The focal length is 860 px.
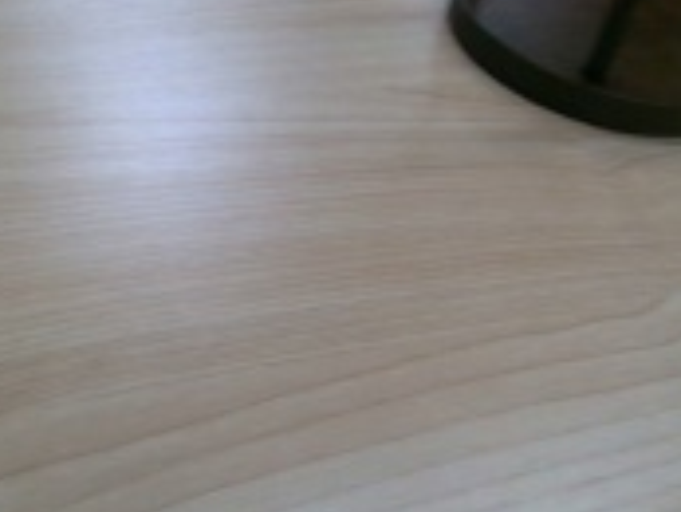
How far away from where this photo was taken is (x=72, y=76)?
0.239 meters

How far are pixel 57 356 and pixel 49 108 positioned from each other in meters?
0.086

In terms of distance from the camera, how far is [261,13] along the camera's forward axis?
0.940 ft

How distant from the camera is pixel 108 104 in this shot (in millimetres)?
233

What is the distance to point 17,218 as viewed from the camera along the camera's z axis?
7.60 inches

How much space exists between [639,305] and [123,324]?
0.416ft

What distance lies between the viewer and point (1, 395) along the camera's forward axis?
0.520 ft

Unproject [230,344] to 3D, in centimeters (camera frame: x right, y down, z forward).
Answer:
(-2.4, 1.9, 18.1)

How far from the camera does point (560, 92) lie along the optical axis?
27.5cm

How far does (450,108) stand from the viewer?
26.8cm

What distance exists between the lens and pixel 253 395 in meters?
0.173

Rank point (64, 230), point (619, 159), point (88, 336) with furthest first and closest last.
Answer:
point (619, 159)
point (64, 230)
point (88, 336)

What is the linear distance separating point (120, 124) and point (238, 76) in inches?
1.75

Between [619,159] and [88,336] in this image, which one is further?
[619,159]

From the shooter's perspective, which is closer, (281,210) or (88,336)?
(88,336)

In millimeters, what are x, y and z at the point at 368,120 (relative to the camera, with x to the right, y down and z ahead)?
(7, -39, 254)

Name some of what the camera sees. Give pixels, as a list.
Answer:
- holder (588, 37)

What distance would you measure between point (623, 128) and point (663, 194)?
1.14 inches
